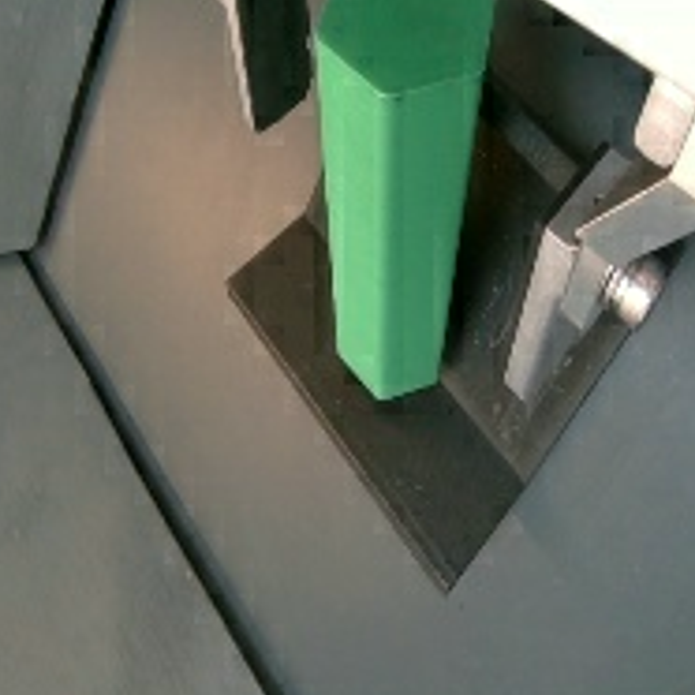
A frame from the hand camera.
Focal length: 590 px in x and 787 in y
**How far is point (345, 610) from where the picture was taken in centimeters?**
25.7

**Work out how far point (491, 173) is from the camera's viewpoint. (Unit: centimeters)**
19.7

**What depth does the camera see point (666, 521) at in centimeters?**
18.3

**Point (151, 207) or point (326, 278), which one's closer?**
point (326, 278)

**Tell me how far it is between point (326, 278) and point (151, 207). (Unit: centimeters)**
12.4

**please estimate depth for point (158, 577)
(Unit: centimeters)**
29.6

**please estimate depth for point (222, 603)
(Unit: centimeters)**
30.1

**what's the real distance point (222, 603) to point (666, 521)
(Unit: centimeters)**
21.1

